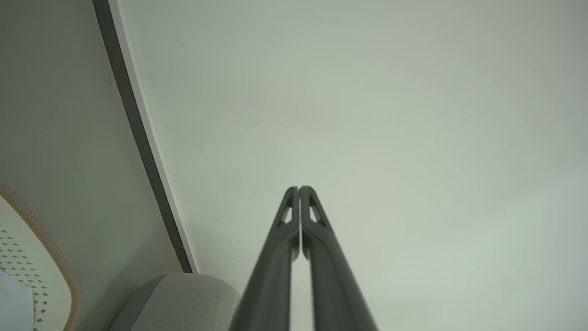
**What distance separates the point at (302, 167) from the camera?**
roughly 69.0 cm

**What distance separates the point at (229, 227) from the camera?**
roughly 81.5 cm

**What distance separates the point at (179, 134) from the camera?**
roughly 64.9 cm

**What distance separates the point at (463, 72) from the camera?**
roughly 54.5 cm

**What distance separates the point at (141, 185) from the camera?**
roughly 68.6 cm

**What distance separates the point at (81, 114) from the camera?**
roughly 48.4 cm

